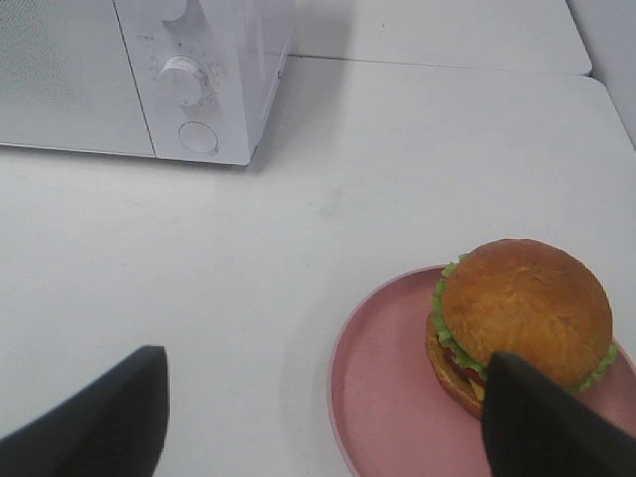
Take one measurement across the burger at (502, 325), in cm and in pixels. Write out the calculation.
Actual span ≈ 11.7 cm
Edge pixels: (427, 344), (607, 301)
Span in the image = √((607 - 427)² + (344 - 301)²) = 185 px
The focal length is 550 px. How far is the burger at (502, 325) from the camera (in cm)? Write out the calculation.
Depth = focal length · actual span / span in the image = 550 · 11.7 / 185 = 34.8 cm
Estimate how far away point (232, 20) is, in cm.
43.0
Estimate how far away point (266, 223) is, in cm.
50.2
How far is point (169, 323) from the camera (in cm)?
42.7
